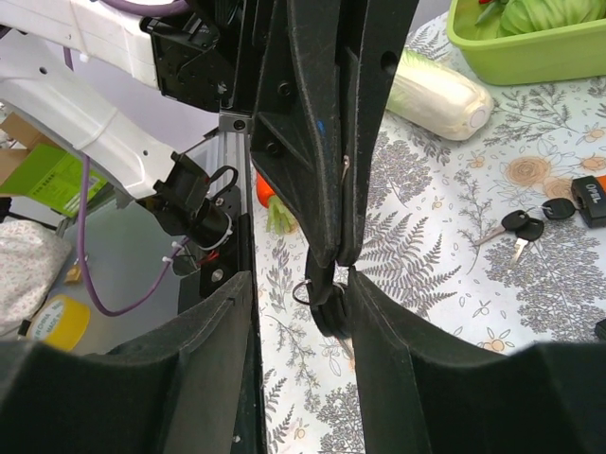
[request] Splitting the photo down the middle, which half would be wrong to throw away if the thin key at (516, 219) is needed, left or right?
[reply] right
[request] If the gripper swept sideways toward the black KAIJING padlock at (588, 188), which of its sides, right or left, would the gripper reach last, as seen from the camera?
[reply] right
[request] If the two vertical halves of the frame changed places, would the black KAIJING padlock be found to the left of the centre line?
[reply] yes
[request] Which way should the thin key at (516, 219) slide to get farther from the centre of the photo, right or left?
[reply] right
